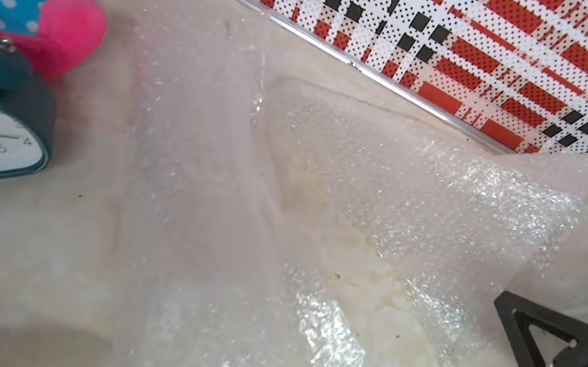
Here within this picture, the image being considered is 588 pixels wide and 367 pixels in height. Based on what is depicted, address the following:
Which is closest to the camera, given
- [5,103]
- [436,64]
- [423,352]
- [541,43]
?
[5,103]

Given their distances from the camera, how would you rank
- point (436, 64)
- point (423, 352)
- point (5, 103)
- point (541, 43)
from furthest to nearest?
point (436, 64), point (541, 43), point (423, 352), point (5, 103)

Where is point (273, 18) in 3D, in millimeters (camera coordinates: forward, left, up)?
(460, 21, 191)

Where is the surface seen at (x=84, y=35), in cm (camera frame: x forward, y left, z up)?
(30.2, 15.8, 10.6)

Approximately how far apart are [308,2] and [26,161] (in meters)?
0.358

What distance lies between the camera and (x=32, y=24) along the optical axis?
29.6 centimetres

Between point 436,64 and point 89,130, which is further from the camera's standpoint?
point 436,64

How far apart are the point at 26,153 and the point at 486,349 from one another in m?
0.417

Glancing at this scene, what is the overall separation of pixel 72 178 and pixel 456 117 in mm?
463

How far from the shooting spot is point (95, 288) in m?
0.272

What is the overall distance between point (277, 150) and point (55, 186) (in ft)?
0.596

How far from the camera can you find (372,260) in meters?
0.342

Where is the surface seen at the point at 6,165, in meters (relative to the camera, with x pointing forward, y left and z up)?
(0.278, 0.197, 0.011)

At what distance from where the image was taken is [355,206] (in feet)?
1.182

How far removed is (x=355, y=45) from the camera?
0.502 m

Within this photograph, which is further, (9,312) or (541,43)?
(541,43)

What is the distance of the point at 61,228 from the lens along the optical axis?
0.284 m

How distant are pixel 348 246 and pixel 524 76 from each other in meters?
0.333

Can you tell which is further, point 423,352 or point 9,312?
point 423,352

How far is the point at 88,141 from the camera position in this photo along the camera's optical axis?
0.319m

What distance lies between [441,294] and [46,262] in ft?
1.089

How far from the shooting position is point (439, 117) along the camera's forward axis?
480 mm

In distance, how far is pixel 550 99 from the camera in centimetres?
45.6
